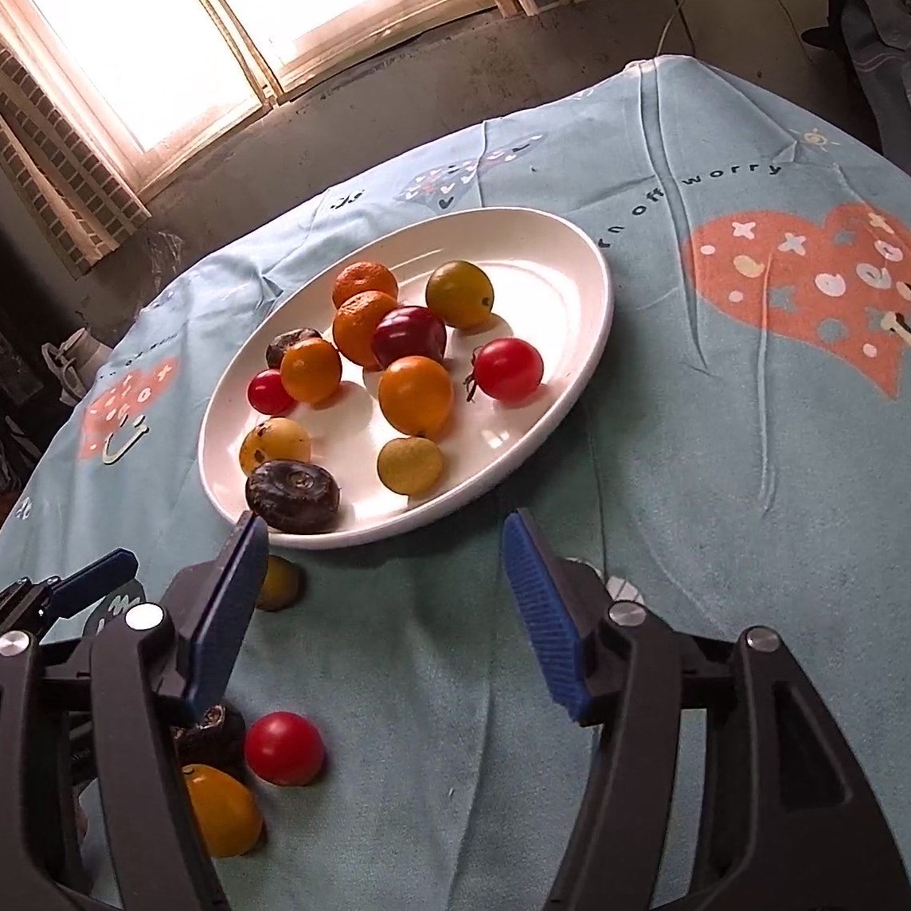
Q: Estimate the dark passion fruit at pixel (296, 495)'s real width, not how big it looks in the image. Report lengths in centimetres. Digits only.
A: 4.3
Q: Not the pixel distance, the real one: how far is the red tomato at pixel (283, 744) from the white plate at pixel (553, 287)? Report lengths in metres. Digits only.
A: 0.254
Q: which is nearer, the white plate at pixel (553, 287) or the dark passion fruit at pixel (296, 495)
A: dark passion fruit
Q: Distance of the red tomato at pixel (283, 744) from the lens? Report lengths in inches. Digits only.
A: 5.5
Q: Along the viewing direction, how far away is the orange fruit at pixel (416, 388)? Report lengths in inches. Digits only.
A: 8.7
